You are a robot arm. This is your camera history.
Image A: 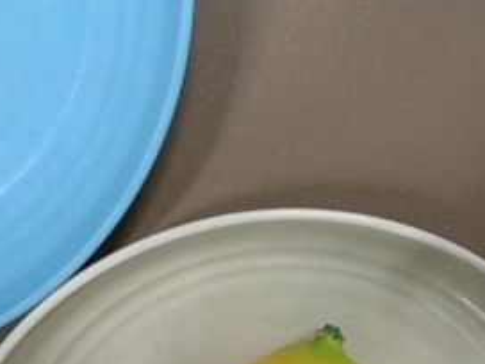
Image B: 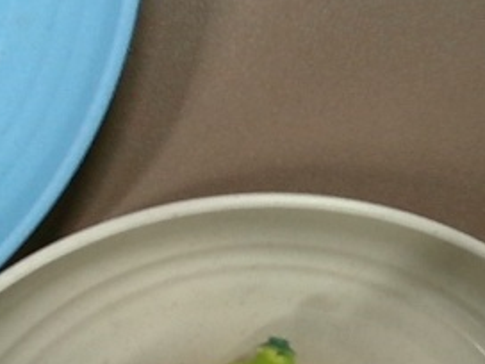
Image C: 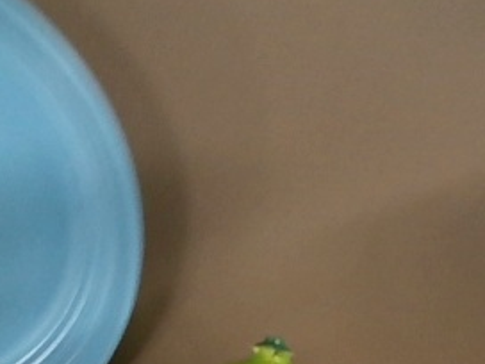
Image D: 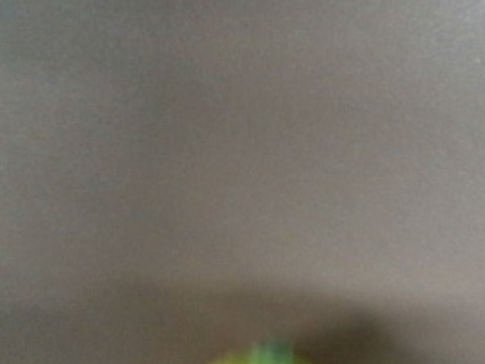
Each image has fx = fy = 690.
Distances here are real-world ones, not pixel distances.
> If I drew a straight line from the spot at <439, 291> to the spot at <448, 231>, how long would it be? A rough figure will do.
Approx. 17 mm
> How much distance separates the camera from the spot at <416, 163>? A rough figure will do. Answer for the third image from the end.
Approx. 164 mm
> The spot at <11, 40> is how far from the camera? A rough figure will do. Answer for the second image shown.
Approx. 145 mm
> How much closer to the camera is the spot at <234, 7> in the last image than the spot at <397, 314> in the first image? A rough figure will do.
28 mm
